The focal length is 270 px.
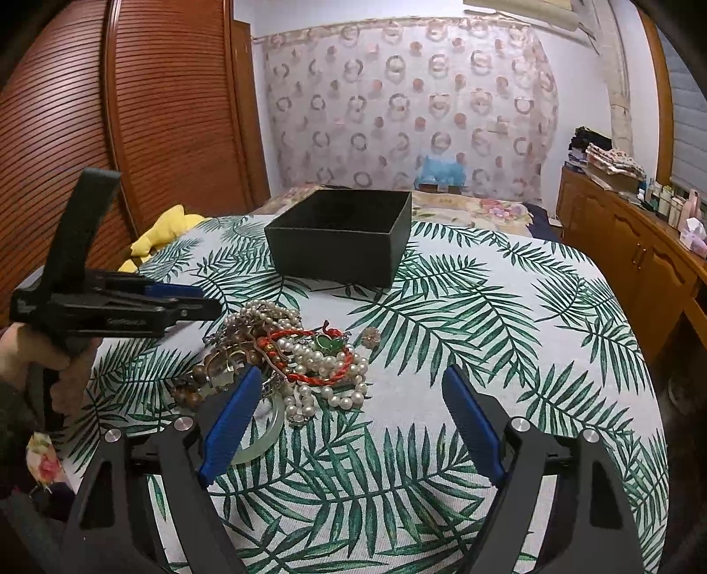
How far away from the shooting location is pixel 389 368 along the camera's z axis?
0.18 metres

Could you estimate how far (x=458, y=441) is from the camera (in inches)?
5.28

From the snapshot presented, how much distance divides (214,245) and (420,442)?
386 millimetres

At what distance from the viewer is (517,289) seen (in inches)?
9.27

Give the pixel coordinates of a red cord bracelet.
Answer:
(309, 358)

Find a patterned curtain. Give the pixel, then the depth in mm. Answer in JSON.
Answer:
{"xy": [411, 102], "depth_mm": 1587}

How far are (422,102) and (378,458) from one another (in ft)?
7.04

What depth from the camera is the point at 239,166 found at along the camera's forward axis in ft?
4.05

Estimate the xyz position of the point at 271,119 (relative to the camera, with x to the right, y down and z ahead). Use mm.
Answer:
(-705, -1551, 1921)

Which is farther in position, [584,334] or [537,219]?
[537,219]

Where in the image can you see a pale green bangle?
(265, 435)

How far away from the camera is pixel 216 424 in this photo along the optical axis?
0.07 meters

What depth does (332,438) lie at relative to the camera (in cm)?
14.6

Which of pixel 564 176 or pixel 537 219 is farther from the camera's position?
pixel 564 176

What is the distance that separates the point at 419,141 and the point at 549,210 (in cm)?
117.3

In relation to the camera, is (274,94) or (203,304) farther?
(274,94)

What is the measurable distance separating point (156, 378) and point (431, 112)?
7.030 ft

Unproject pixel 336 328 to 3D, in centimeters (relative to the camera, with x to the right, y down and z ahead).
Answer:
(-1.2, 2.5, 21.9)

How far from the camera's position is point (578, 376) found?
148 mm

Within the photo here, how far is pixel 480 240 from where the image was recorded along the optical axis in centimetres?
31.8
